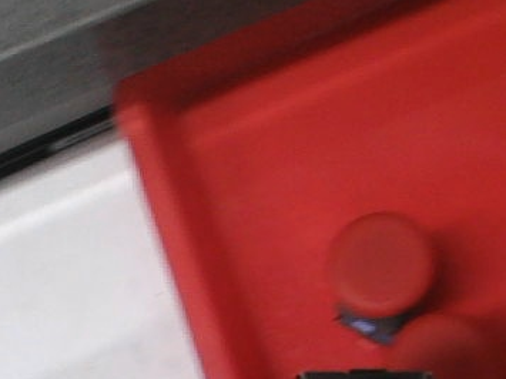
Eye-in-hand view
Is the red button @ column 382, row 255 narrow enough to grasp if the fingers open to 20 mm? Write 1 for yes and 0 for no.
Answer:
0
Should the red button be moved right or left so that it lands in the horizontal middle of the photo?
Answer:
Left.
